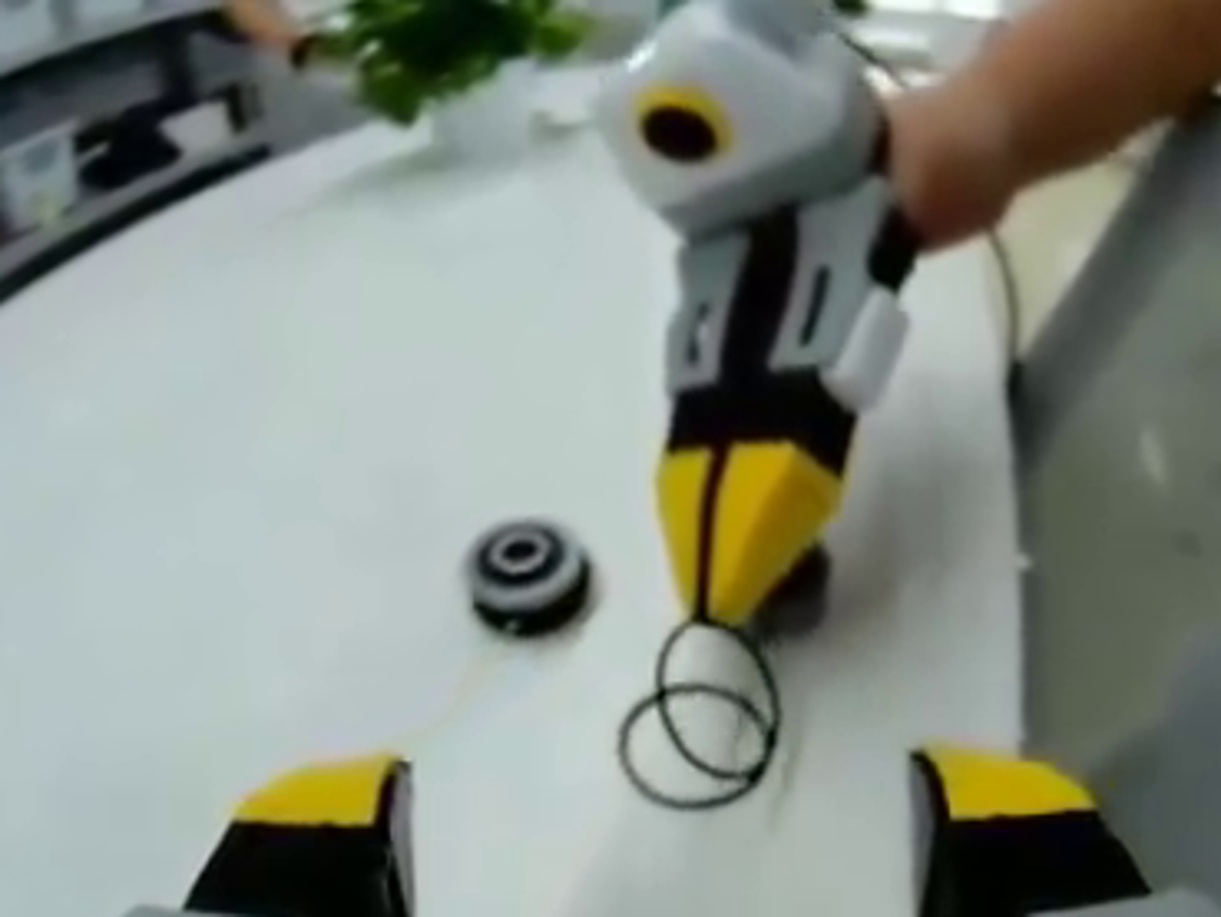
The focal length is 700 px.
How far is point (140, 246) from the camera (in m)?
0.770
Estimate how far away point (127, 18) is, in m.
1.379
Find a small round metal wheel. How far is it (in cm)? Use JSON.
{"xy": [524, 574], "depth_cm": 22.6}
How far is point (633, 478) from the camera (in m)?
0.295
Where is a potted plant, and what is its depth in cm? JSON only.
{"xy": [445, 34], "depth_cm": 71.2}
